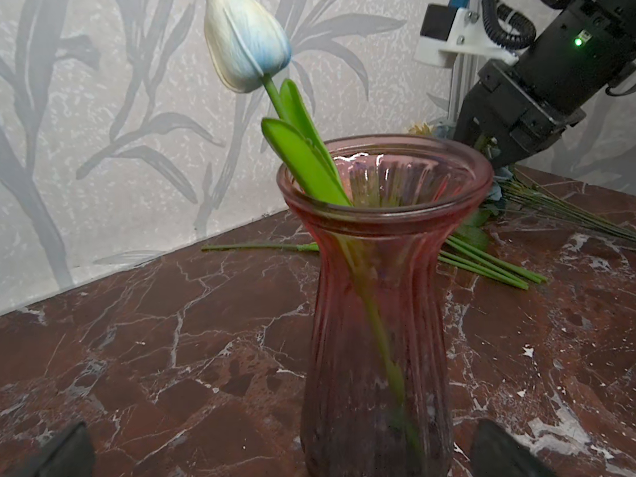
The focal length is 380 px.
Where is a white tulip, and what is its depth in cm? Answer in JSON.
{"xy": [243, 32], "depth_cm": 16.1}
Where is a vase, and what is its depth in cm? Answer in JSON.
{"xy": [376, 437], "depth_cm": 21.8}
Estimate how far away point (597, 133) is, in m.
0.654
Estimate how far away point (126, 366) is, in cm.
38.8
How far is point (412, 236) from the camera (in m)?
0.154
